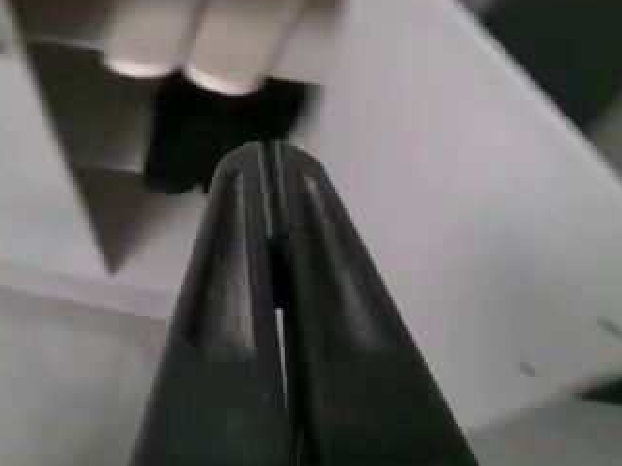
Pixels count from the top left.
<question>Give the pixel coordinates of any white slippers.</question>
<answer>(197,10)</answer>
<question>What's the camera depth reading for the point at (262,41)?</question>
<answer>Somewhere near 61.6 centimeters.</answer>
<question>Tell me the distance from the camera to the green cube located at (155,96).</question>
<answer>I can't spot any green cube.</answer>
